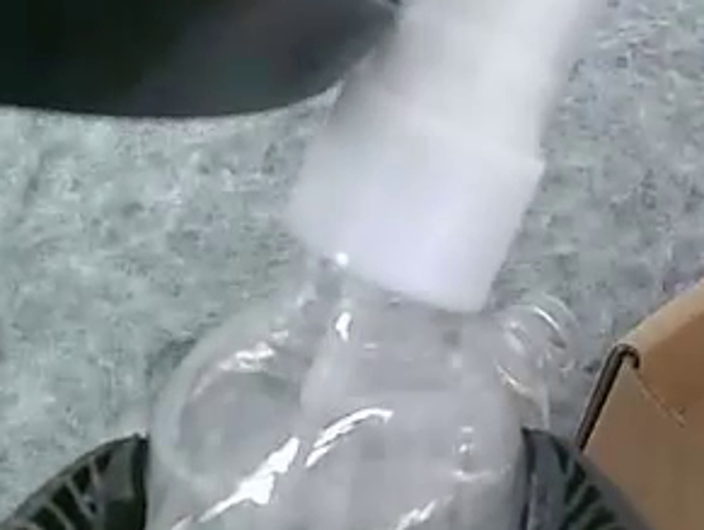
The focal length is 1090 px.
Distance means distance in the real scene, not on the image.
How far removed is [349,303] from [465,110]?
2.4 centimetres

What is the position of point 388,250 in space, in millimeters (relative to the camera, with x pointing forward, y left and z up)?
(115, -4, 2)

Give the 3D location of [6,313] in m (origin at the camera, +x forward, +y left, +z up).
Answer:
(0.250, 0.079, -0.011)

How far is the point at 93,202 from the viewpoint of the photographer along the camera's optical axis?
26.4 centimetres

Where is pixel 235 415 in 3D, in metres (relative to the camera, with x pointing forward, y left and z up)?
(0.121, 0.013, -0.017)

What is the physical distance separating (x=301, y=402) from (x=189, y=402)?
14 millimetres

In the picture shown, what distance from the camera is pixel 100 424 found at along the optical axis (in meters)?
0.24

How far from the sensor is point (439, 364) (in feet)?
0.40

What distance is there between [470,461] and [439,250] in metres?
0.02

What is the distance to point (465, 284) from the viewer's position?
118mm

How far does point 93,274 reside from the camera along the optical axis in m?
0.25

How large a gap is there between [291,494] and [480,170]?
4.0 cm

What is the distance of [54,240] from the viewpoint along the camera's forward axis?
0.26 metres

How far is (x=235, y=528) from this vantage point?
4.61 inches

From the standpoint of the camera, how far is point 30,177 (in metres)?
0.27

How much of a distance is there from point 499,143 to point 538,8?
14 mm

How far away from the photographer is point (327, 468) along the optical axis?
0.387 feet

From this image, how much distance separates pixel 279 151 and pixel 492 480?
0.17 m
